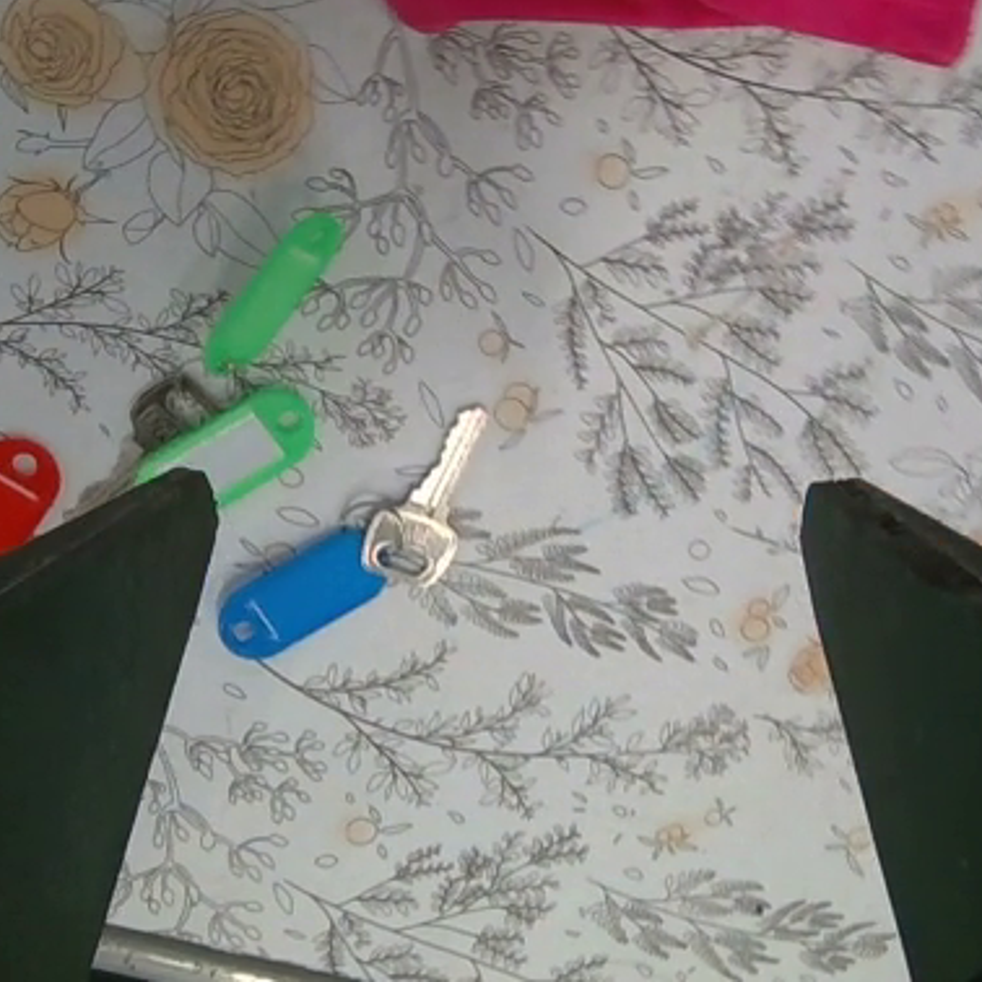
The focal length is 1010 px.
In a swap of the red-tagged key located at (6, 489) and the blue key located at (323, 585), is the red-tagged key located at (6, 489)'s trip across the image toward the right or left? right
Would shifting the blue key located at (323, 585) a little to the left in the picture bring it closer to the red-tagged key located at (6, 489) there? yes
